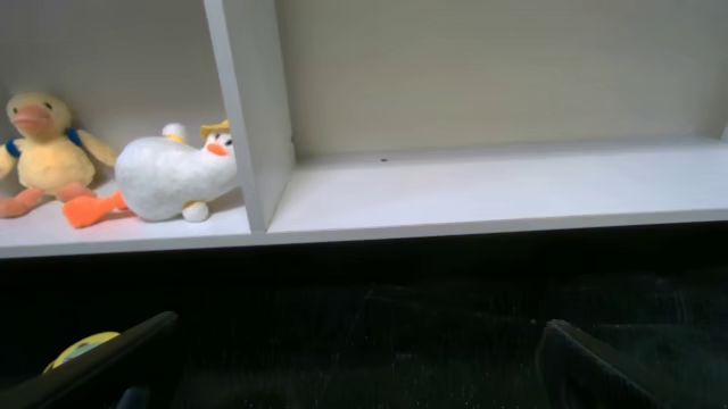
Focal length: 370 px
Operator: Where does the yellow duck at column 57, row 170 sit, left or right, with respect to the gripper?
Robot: left
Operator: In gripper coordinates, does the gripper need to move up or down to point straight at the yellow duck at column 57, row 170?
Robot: down
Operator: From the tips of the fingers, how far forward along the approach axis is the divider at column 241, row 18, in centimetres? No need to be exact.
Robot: 24
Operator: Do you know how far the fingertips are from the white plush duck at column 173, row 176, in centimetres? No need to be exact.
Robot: 27
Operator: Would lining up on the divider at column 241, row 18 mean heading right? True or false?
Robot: false
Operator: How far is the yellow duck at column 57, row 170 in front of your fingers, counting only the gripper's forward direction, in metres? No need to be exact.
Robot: 0.27
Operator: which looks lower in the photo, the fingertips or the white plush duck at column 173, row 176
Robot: the fingertips
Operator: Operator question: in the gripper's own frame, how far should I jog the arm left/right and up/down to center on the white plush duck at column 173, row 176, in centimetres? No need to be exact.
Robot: left by 16, then down by 5
